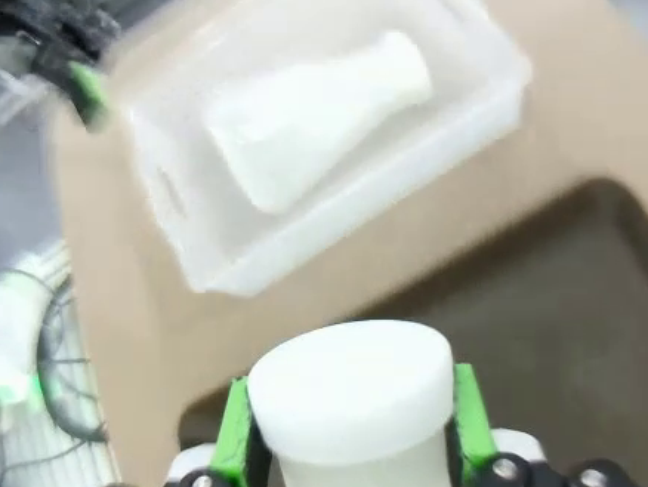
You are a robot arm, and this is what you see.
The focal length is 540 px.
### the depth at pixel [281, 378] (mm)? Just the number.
130

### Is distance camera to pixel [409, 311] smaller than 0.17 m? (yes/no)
no

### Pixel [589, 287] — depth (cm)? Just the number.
34.4

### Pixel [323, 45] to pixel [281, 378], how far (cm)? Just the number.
42.9

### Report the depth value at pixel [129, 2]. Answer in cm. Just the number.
201.8

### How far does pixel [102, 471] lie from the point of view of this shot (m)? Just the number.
0.599

